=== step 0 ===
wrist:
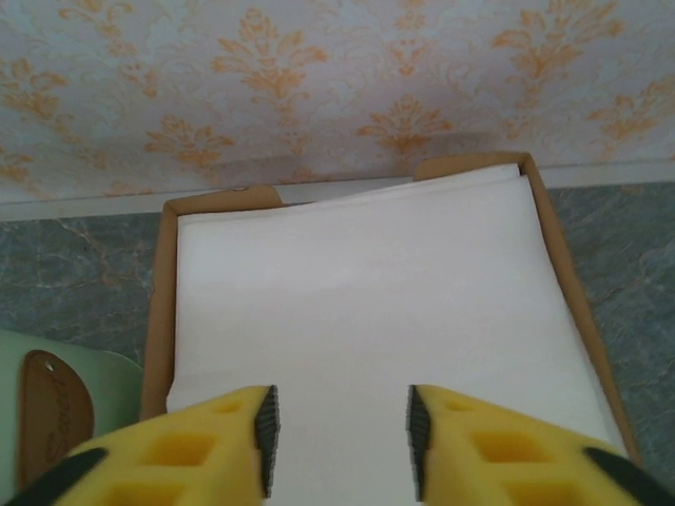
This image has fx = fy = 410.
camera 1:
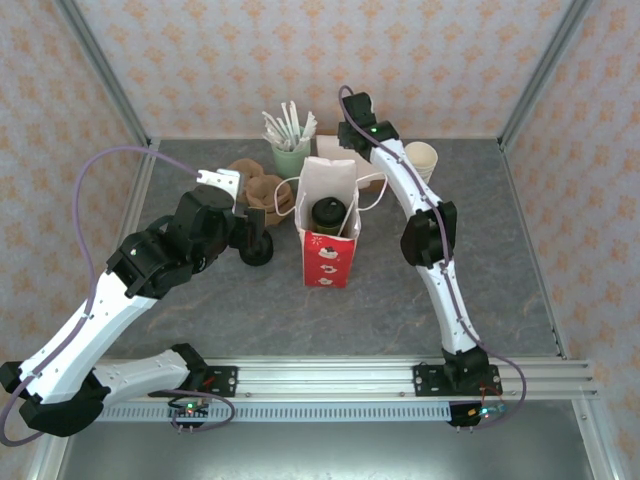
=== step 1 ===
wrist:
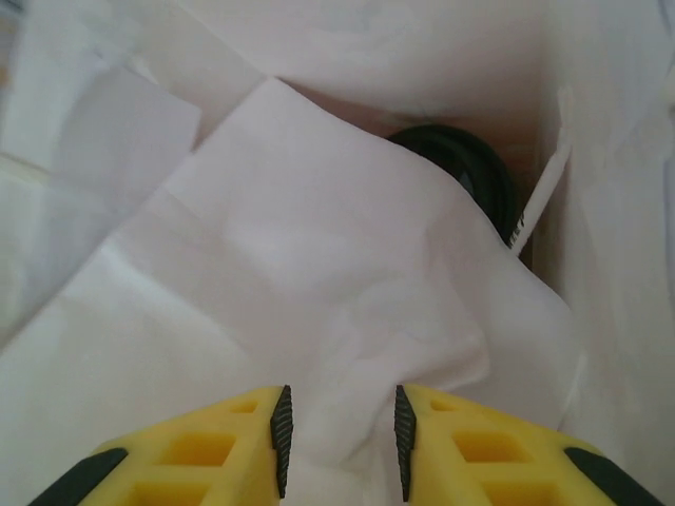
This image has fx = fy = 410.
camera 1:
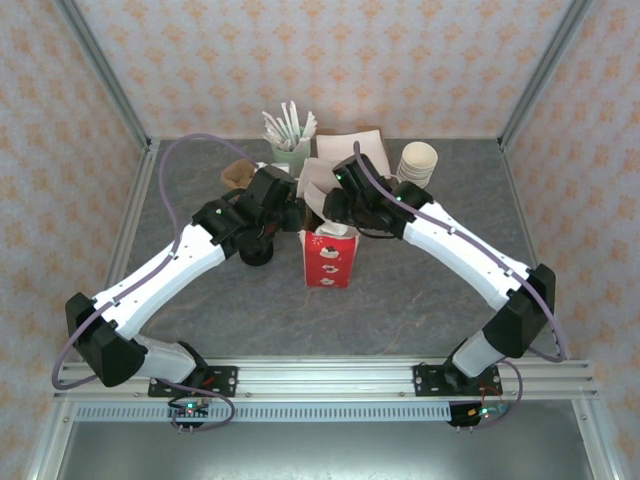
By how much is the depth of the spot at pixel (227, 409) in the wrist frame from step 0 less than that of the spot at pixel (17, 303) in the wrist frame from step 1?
0.03 meters.
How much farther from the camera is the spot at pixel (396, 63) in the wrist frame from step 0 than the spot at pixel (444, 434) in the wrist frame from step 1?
0.15 meters.
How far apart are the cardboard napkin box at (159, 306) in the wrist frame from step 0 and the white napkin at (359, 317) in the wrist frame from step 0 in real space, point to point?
0.11 meters.
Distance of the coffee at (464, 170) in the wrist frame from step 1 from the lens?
0.19 meters.
